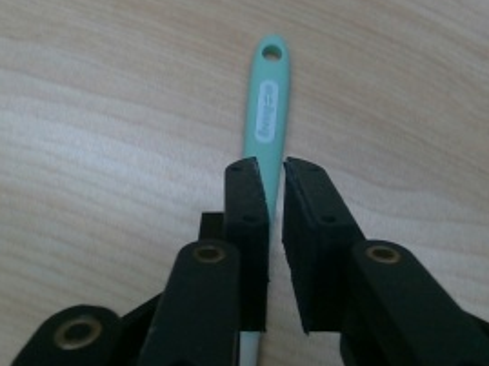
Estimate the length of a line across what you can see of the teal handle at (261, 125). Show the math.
True size ~ 1.4 cm
Endpoints: (247, 124), (285, 127)
Apparent size = sqrt((285 - 247)**2 + (127 - 124)**2) = 38 px
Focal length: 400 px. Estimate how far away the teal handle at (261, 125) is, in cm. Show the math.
Depth = focal length * true size / apparent size = 400 * 1.4 / 38 = 14.7 cm
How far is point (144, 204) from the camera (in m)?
0.143
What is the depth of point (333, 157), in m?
0.148
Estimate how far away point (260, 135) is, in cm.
14.4
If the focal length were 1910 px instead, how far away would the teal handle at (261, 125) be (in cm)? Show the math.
Depth = focal length * true size / apparent size = 1910 * 1.4 / 38 = 70.4 cm
